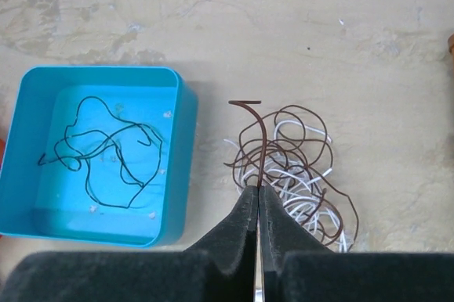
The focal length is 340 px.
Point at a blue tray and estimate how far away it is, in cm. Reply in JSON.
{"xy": [99, 71], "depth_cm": 37.3}
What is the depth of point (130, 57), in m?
0.425
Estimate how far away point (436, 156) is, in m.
0.360
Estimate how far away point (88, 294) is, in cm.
3.2
